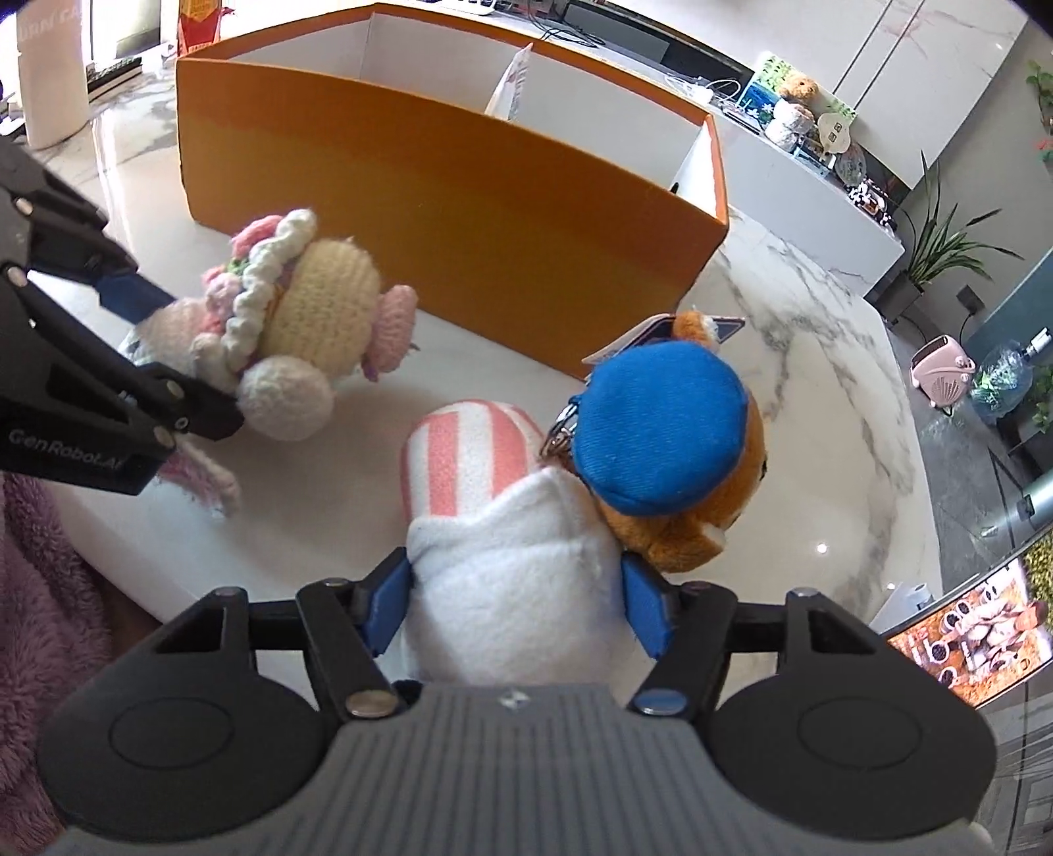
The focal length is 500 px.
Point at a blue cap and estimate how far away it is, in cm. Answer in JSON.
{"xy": [659, 435], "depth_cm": 11.0}
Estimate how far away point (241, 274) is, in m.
0.134
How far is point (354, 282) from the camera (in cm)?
14.7
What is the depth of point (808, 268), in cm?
47.3
